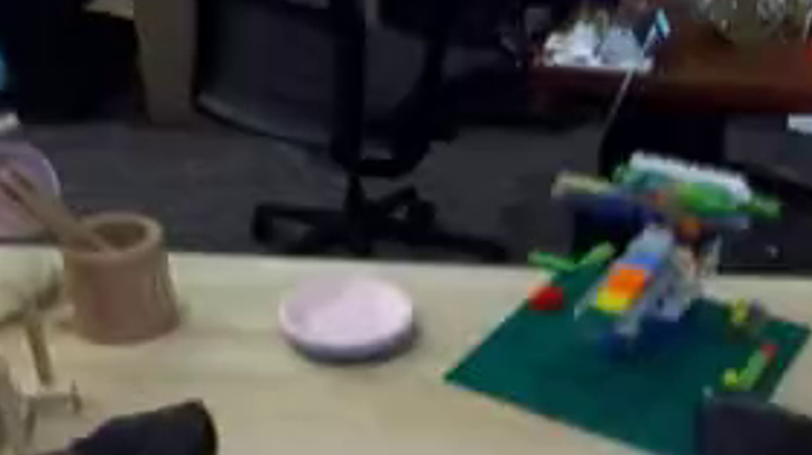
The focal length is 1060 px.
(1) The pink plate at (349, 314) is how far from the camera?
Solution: 63.5 centimeters.
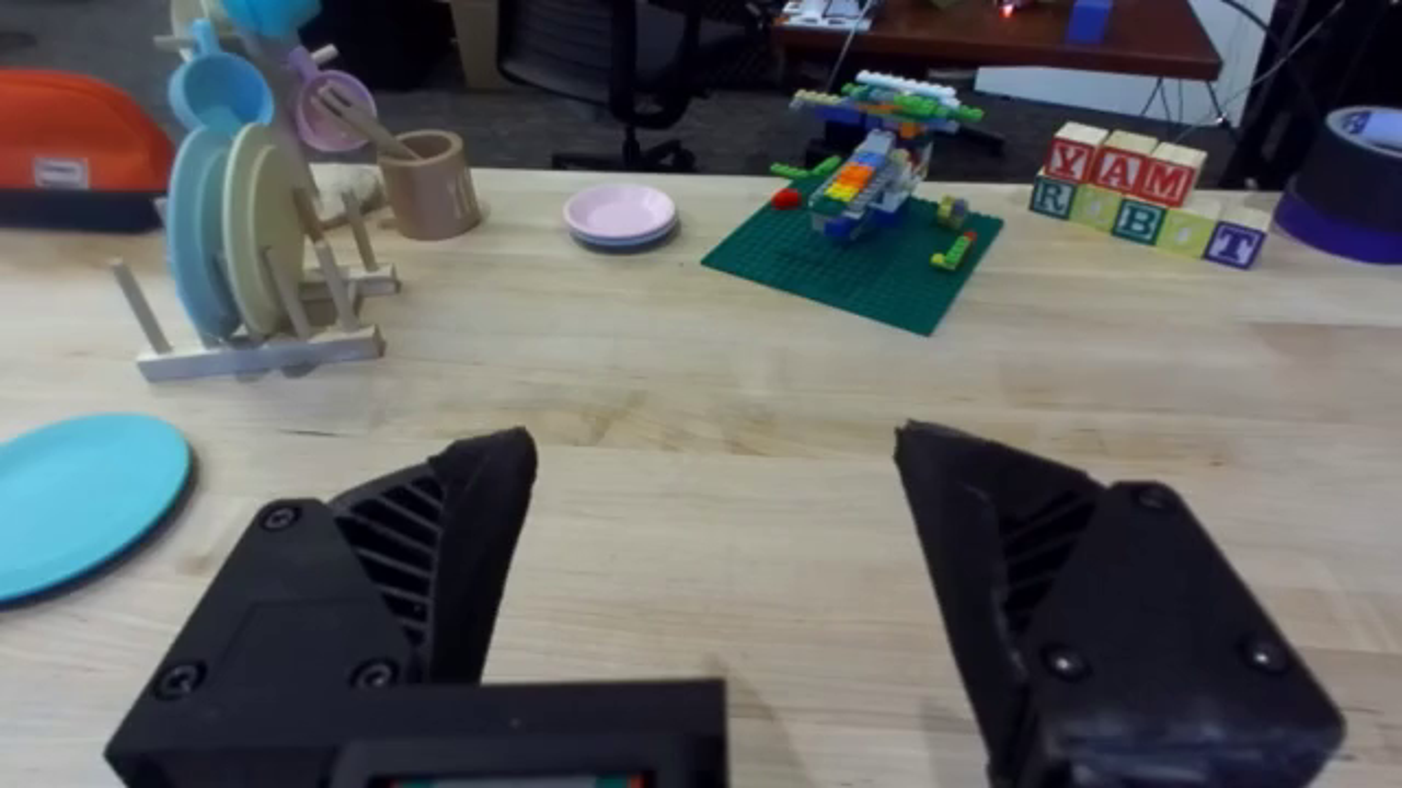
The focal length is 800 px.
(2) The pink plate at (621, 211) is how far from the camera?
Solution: 58.0 centimeters.
